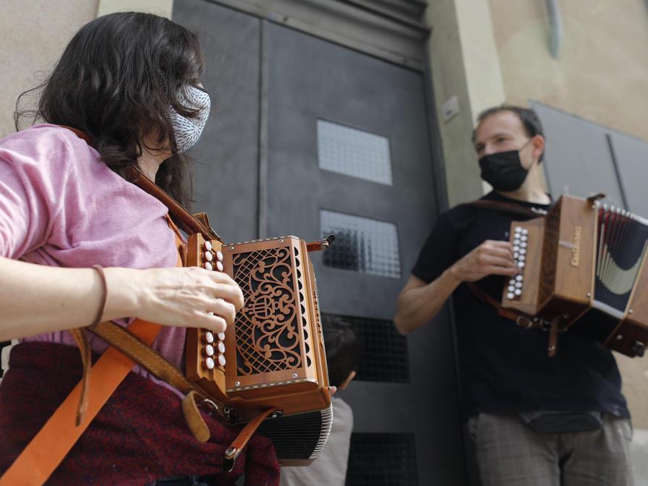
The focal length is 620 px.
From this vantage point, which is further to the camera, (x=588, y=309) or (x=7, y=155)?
(x=588, y=309)

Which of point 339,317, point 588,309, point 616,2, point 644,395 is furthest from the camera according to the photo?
point 616,2

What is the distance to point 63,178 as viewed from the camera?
1104mm

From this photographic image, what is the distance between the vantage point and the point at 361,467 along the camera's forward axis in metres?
2.81

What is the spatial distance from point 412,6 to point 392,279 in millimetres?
1936

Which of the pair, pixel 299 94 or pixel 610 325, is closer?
pixel 610 325

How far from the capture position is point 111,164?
1.25 metres

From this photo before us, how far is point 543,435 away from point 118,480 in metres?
1.81

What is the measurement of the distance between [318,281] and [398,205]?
0.75 meters

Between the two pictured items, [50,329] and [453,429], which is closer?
[50,329]

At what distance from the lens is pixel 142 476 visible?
1.12 metres

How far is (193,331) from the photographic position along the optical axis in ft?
3.92

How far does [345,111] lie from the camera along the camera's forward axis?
3527 mm

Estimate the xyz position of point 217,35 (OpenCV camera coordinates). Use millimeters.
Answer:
(-546, -1066, 3175)

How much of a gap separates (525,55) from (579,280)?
2.26m

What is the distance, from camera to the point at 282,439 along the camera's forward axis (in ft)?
4.91

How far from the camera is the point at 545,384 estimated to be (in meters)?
2.41

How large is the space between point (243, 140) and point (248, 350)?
6.37 feet

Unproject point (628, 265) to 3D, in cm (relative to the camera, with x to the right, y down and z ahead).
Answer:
(129, 9, 262)

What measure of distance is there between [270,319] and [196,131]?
1.71 ft

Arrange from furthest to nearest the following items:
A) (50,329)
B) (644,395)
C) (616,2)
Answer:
(616,2)
(644,395)
(50,329)

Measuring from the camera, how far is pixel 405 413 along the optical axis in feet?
9.80

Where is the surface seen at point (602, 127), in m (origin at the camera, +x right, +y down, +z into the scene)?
(1.93, -0.80, 4.31)
